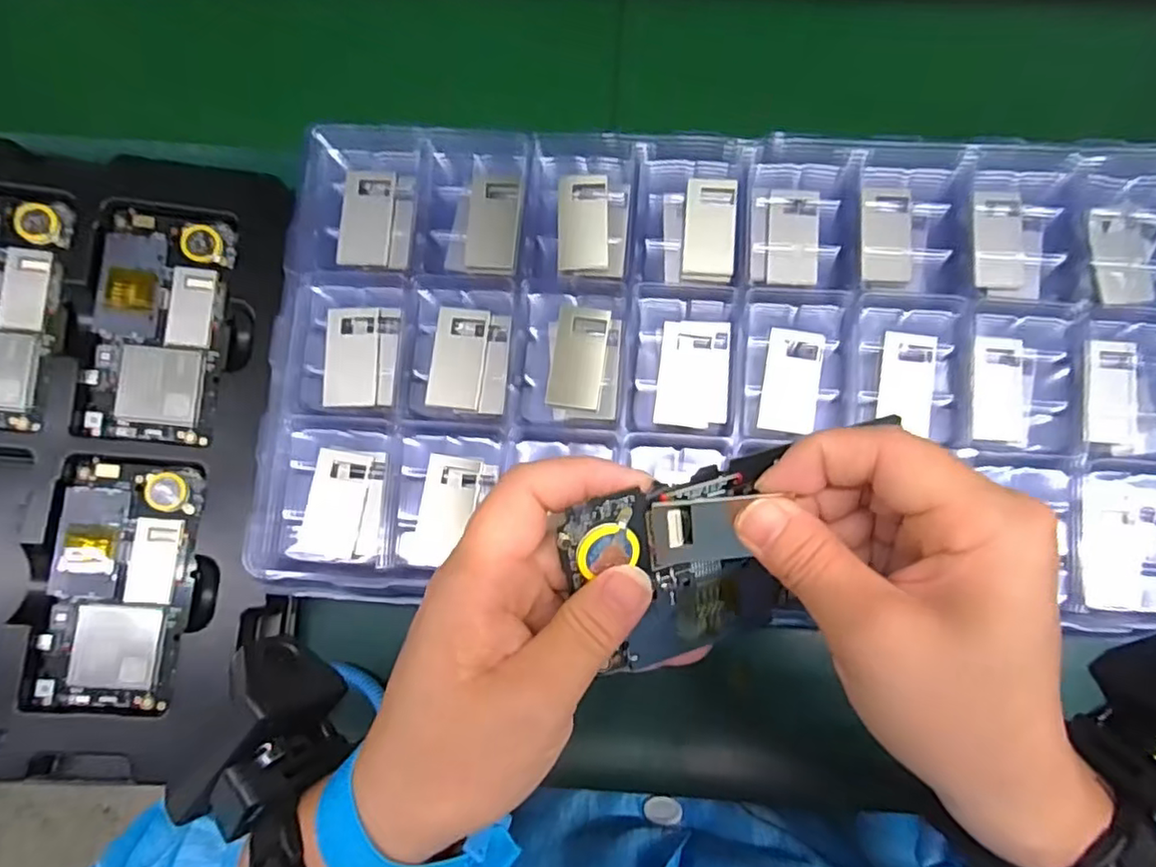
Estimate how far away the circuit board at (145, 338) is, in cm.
34.9
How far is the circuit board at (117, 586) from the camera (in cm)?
32.6
